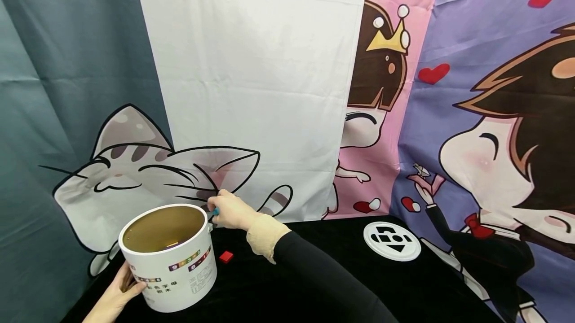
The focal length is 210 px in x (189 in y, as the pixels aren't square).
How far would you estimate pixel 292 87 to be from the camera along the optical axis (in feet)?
1.875

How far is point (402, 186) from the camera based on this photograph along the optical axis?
30.21 inches

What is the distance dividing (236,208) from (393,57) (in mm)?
613

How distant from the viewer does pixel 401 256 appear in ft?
2.151

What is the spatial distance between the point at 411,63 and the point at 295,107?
1.193ft

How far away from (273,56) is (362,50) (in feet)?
0.775

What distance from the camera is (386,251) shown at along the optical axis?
0.673 metres

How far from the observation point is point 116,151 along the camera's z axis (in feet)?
1.926

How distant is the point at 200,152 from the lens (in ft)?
2.049

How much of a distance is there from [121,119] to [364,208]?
2.812 feet

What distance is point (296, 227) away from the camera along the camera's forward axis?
82.9 cm

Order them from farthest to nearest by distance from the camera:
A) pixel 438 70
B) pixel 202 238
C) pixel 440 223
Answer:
pixel 440 223, pixel 438 70, pixel 202 238

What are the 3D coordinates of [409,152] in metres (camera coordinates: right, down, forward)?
(0.396, -0.035, 0.686)

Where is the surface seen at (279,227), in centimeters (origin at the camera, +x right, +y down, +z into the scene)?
(-1.8, 13.9, 39.9)

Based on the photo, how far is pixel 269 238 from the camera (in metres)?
0.376

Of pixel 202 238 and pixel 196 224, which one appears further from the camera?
pixel 196 224

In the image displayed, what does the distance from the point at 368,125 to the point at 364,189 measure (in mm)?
290

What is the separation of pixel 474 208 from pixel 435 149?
0.646 feet

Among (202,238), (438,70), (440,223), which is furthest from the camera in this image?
(440,223)

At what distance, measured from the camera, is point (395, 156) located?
70.5 cm

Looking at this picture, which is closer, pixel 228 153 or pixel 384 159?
pixel 228 153

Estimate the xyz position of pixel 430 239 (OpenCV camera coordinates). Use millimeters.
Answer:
(471, 285, 694)
